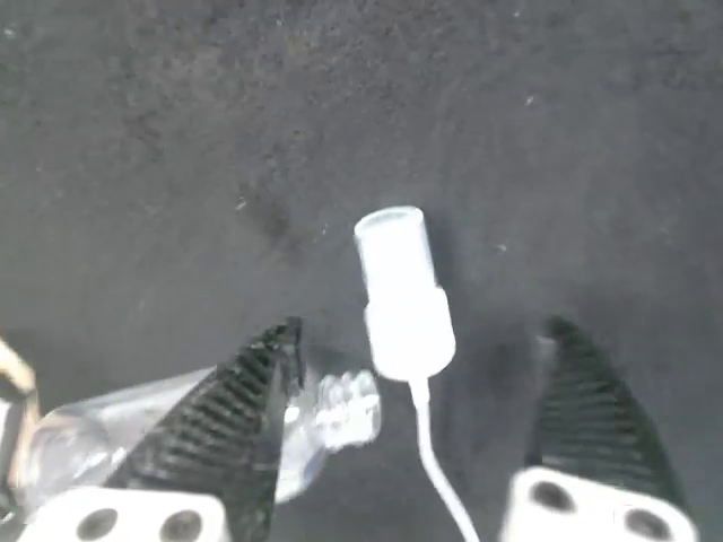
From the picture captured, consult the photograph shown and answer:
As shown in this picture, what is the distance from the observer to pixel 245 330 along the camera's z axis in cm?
16.3

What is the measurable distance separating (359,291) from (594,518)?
0.299ft

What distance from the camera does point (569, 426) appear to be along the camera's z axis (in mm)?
91

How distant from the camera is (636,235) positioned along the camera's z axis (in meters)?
0.136

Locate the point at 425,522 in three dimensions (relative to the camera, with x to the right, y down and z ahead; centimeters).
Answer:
(2.7, 9.9, 19.8)

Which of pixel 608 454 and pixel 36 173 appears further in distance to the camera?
pixel 36 173

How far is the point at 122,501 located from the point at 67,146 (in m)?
0.102

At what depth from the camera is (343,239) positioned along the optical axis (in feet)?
0.475

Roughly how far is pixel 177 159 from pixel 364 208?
52 millimetres

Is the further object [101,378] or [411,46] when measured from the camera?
[101,378]

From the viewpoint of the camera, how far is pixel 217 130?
0.133 m

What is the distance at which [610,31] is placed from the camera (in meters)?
0.114

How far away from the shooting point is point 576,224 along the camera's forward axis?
137 millimetres

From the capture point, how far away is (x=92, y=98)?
13.2 centimetres

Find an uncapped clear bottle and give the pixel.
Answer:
(107, 429)

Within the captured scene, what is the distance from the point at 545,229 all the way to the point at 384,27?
0.217 ft

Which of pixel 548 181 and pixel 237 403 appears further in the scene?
pixel 548 181

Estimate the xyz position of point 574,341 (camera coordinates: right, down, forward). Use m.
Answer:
(0.049, 0.017, 0.114)
